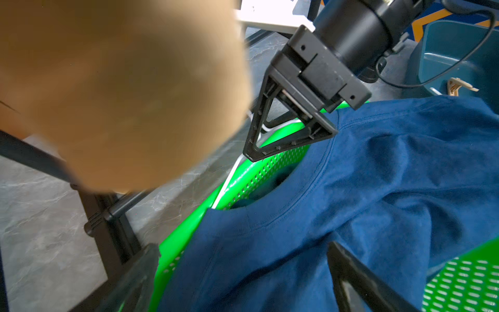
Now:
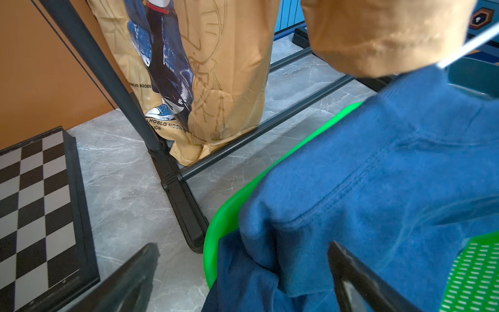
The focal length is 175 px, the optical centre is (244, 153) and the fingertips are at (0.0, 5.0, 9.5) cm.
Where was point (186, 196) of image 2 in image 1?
[118, 240]
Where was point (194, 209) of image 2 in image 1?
[127, 256]
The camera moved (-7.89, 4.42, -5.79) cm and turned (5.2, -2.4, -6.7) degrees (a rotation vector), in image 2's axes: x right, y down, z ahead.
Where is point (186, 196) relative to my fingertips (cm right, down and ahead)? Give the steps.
In image 1: (118, 240)
Lens distortion: small
Corrected for the turn = (118, 240) rotated by (-5.2, 2.4, 6.7) degrees = (113, 242)
Shift in x = 113 - 186 = -73 px
Pixels from centre = 113 - 244 = -131 px
Depth = (focal length * move right - pixels from centre * move ahead) / shift = (175 * (-7.89) - (-131) * (-5.79)) / (-73) = (-1380.75 - 758.49) / (-73) = -2139.24 / (-73) = 29.3 cm
Right of the camera: about -9.7 cm
Down from the camera: about 6.8 cm
From the fingertips = (right, down, depth) - fingertips = (-9.7, 6.8, 29.3) - (0.0, 5.0, 9.5) = (-9.7, 1.8, 19.8) cm
If I closed now, would that point be between the fingertips? no
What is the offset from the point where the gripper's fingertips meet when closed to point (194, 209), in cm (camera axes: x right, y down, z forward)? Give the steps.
In image 1: (127, 256)
Lens distortion: small
Corrected for the turn = (127, 256) rotated by (-5.2, 2.4, 6.7) degrees = (119, 260)
Shift in x = 119 - 194 = -75 px
Pixels from centre = 119 - 244 = -125 px
Depth = (focal length * move right - pixels from centre * move ahead) / shift = (175 * (-7.89) - (-125) * (-5.79)) / (-75) = (-1380.75 - 723.75) / (-75) = -2104.5 / (-75) = 28.1 cm
Right of the camera: about -8.0 cm
Down from the camera: about 8.4 cm
From the fingertips = (right, down, depth) - fingertips = (-8.0, 8.4, 28.1) - (0.0, 5.0, 9.5) = (-8.0, 3.4, 18.6) cm
If I closed now, would that point be between the fingertips? no
